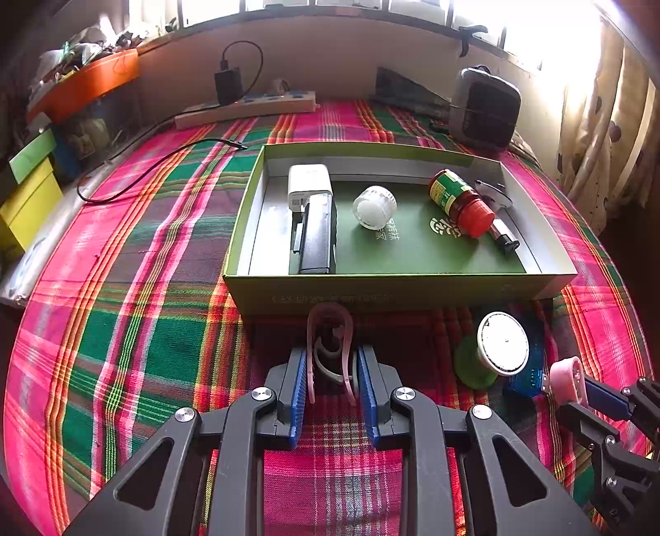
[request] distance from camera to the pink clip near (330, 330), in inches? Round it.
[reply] 5
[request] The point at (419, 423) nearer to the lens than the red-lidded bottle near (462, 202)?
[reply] yep
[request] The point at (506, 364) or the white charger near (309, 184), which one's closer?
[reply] point at (506, 364)
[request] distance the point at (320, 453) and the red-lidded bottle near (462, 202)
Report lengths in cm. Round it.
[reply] 19
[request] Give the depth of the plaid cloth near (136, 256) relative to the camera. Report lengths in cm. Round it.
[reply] 16
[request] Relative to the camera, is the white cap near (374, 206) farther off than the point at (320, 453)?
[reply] yep
